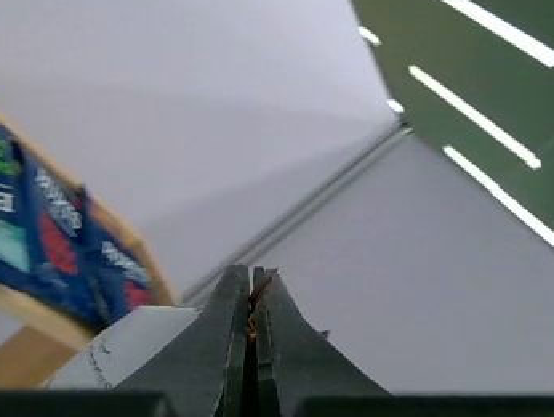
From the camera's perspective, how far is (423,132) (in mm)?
1177

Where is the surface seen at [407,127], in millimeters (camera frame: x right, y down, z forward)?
(244, -152, 1174)

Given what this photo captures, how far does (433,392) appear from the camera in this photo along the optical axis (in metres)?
0.034

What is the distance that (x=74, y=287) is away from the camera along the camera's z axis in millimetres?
568

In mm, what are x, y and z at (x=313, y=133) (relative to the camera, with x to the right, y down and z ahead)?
(62, -129, 1081)

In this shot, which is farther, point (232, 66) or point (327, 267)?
point (327, 267)

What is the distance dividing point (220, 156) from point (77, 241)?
413 millimetres

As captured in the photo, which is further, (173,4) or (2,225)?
(173,4)

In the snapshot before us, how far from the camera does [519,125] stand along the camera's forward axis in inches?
64.91

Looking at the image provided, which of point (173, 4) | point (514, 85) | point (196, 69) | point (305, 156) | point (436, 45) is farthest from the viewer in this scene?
point (514, 85)

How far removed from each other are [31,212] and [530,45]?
1.270 meters

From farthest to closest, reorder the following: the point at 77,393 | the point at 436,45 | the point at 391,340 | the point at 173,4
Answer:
1. the point at 436,45
2. the point at 391,340
3. the point at 173,4
4. the point at 77,393

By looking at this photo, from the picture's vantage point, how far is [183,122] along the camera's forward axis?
0.920m

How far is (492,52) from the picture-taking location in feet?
4.530

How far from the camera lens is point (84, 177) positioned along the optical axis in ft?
2.915

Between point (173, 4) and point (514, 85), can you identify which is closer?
point (173, 4)

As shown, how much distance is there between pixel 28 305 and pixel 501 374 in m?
0.690

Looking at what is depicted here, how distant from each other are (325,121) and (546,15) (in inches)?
26.51

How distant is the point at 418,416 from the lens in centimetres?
3.3

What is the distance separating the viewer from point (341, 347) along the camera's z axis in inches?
40.57

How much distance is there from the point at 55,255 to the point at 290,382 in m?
0.529

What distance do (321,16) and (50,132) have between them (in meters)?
0.426

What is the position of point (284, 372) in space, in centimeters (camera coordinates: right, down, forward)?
(0.1, 2.1, 8.1)
